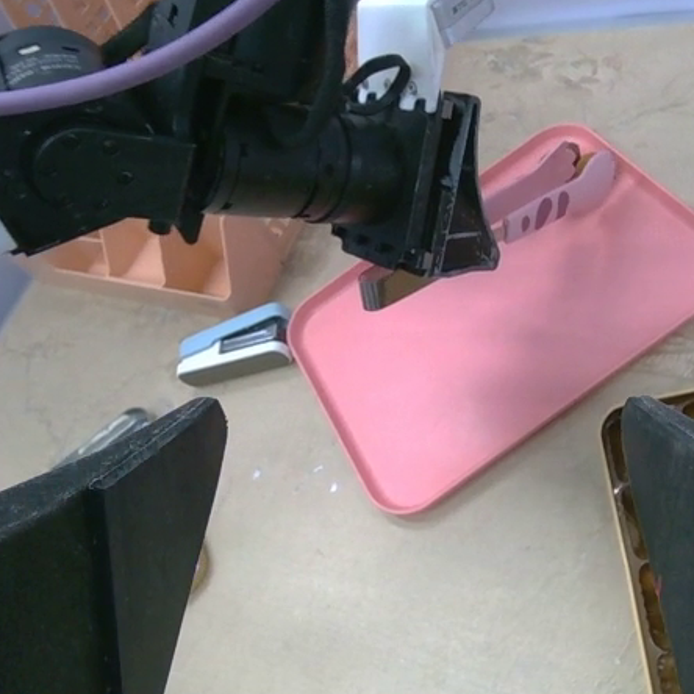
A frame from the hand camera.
whats the distance gripper tips -> the pink tray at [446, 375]
Reply in plain English.
Answer: The pink tray sits 36.0 centimetres from the gripper's fingertips.
side-to-side offset of the stapler at [238, 349] from fingertips
Reply in plain English.
Answer: Measured sideways from the fingers, the position of the stapler at [238, 349] is 15.7 centimetres to the left.
How far is the stapler at [238, 349] in front of your fingers, counting only the direction they point? Reply in plain English.
Answer: The approach-axis offset between the TCP and the stapler at [238, 349] is 26.6 centimetres.
